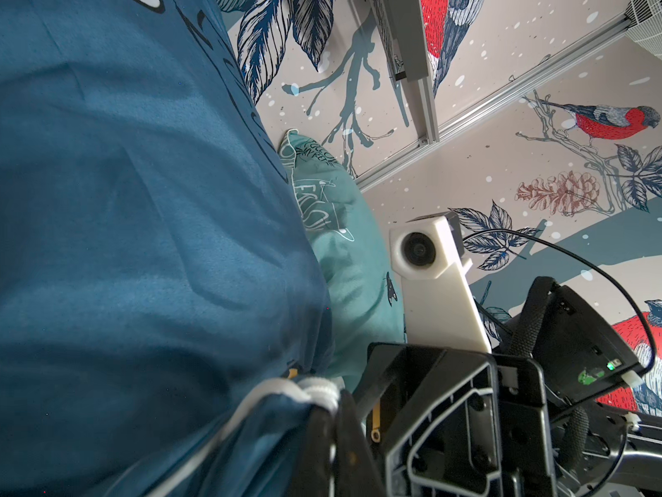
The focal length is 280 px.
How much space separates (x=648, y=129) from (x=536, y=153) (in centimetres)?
21.9

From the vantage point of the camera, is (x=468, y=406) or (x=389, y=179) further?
(x=389, y=179)

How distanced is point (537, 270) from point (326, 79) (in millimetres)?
668

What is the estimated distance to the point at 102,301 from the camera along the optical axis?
0.08 meters

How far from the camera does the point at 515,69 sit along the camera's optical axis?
2.511 feet

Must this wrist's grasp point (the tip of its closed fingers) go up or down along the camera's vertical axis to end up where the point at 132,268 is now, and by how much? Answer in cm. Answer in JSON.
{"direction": "up", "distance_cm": 4.3}

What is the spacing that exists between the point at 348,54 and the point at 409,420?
25.76 inches

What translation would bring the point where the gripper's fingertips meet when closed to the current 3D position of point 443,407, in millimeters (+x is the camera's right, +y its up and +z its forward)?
(51, -19, 31)

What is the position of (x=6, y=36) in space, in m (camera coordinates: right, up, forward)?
(-0.116, 0.071, 0.097)

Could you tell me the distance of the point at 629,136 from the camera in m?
0.67

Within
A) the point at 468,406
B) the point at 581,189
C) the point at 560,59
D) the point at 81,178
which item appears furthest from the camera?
the point at 560,59

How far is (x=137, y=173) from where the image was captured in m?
0.10

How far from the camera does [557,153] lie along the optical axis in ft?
2.39

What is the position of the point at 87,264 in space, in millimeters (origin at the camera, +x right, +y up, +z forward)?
(-72, -4, 82)

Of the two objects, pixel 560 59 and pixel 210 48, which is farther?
pixel 560 59

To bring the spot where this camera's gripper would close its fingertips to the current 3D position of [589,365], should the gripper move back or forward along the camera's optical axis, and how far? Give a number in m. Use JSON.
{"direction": "forward", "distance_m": 0.074}

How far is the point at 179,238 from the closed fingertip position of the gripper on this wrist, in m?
0.08

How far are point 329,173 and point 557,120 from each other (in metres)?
0.65

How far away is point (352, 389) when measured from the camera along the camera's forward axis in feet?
1.23

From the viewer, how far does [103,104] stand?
11.1cm

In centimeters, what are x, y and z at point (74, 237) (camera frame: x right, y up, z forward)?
(-7.7, 0.3, 8.3)

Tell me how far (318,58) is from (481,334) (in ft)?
1.99

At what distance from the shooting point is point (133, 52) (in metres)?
0.14

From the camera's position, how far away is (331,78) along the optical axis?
2.048 feet

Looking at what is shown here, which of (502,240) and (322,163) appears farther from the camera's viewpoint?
(502,240)

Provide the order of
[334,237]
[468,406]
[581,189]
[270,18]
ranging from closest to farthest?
1. [468,406]
2. [334,237]
3. [270,18]
4. [581,189]

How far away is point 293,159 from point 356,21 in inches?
11.49
